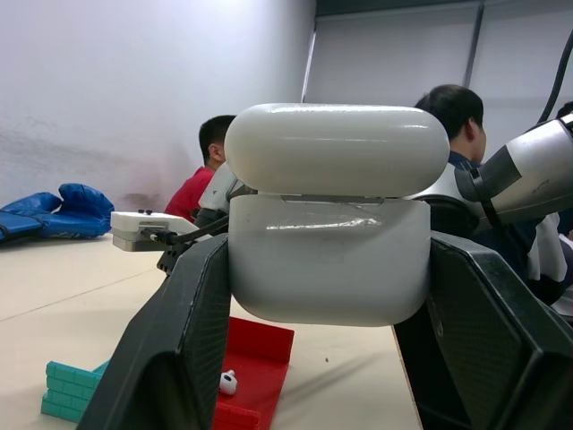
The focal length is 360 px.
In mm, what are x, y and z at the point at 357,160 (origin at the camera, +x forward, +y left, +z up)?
(80, -17, 13)

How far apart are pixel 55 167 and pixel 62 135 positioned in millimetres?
84

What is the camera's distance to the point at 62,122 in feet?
2.945

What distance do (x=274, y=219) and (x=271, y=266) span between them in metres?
0.012

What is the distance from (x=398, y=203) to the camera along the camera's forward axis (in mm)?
87

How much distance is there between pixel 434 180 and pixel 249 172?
0.149 feet

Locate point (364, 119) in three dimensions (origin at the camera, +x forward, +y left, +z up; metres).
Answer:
(0.081, -0.019, 0.023)

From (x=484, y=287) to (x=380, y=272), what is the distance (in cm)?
2.4

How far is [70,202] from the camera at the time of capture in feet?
2.596

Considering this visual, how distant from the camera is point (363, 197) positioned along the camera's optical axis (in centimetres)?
8.7

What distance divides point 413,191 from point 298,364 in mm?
305

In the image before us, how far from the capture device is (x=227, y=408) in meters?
0.209

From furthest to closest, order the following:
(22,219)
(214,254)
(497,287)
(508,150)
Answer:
(22,219), (508,150), (214,254), (497,287)

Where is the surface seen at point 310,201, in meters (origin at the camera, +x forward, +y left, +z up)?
(0.088, -0.007, 0.004)

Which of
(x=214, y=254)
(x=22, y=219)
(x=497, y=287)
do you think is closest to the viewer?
(x=497, y=287)

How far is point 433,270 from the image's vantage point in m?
0.088

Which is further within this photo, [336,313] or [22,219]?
[22,219]

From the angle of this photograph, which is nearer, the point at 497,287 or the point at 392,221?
the point at 497,287

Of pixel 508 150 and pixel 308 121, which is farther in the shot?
pixel 508 150

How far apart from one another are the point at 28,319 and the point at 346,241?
393 millimetres

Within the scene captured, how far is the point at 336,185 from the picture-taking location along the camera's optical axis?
8.4 cm

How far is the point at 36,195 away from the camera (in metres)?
0.770

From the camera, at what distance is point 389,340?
0.447m
